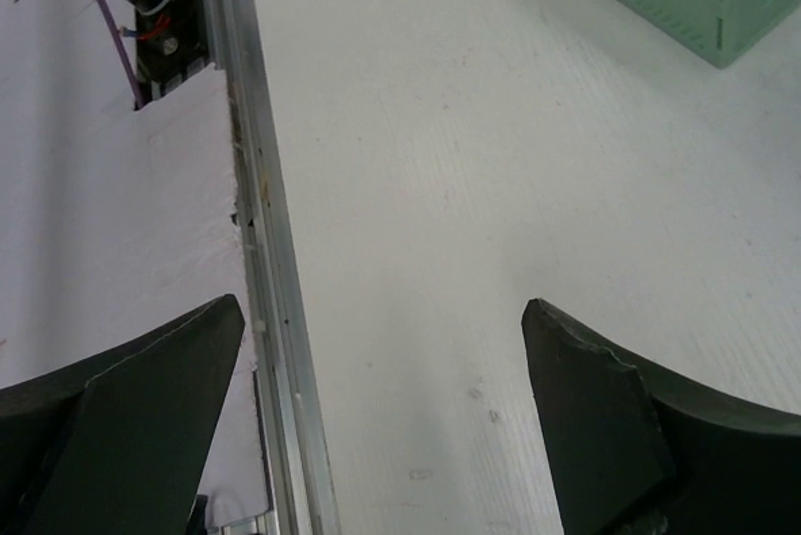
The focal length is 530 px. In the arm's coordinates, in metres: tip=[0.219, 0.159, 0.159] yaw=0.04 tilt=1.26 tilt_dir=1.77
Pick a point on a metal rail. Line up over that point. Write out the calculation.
Metal rail: at (261, 259)
Going straight down, the gripper lands at: (521, 369)
Offset right in the picture ≈ -0.188 m
Offset up in the picture ≈ 0.089 m
Picture right, in the arm's axes = (cos(yaw), sin(yaw)) = (cos(0.04), sin(0.04)) = (0.999, 0.040)
Picture up, in the arm's axes = (-sin(yaw), cos(yaw)) = (-0.040, 0.999)
Move = offset right · picture right + offset up · picture up = -0.188 · (0.999, 0.040) + 0.089 · (-0.040, 0.999) = (-0.191, 0.081) m
Goal = tip + move = (0.219, 0.159) + (-0.191, 0.081) = (0.028, 0.240) m
Distance to move = √((-0.191)² + 0.081²) = 0.207 m
Lined up to begin with (within 0.02 m)? 0.207 ≥ 0.02, so no
